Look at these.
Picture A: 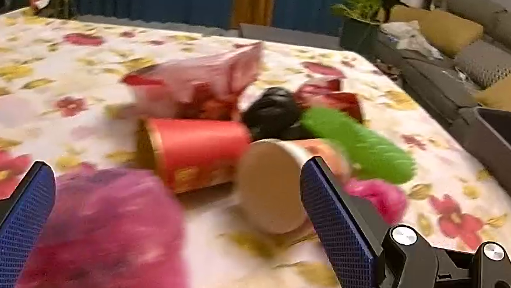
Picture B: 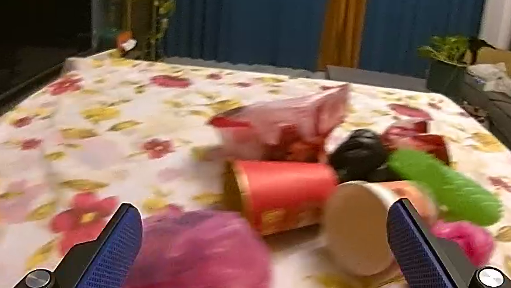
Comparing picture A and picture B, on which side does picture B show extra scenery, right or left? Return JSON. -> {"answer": "left"}
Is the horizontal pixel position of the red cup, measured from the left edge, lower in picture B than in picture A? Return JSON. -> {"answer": "no"}
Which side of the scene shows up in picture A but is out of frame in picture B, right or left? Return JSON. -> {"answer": "right"}
